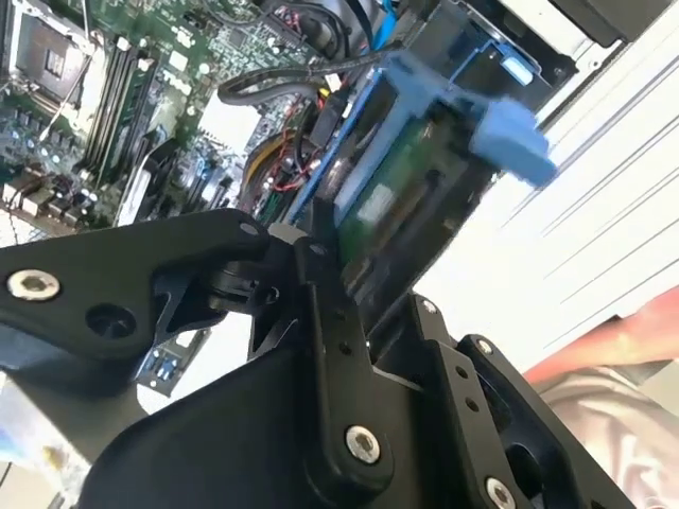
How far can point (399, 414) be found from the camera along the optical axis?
84 millimetres

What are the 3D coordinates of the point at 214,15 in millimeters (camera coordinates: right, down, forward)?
(-98, -189, 331)

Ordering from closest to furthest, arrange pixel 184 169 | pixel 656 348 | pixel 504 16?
pixel 504 16 < pixel 184 169 < pixel 656 348

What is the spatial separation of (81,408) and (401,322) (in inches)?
3.17

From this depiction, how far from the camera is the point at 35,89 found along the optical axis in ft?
1.29

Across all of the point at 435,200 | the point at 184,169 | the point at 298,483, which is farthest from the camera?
the point at 184,169

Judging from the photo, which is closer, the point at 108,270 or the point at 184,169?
the point at 108,270

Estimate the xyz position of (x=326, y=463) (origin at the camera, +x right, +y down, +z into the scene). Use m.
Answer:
(-0.002, 0.031, 0.060)

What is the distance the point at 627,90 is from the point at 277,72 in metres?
0.29

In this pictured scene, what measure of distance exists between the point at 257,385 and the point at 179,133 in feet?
1.23

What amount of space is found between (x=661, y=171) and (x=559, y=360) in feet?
1.08

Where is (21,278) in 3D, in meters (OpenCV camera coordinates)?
(-0.050, 0.004, 0.065)

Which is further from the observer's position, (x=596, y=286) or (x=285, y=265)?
(x=596, y=286)

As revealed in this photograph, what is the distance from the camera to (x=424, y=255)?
0.12 m

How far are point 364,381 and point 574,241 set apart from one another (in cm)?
40.4

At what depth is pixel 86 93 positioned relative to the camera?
1.268 feet

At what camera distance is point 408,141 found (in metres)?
0.12

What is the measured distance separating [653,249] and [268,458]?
0.46m

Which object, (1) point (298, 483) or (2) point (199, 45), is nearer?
(1) point (298, 483)

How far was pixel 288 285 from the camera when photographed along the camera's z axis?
4.29 inches

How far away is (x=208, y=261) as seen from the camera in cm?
9.5

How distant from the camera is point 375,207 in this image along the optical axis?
126 mm

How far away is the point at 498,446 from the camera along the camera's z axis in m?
0.08
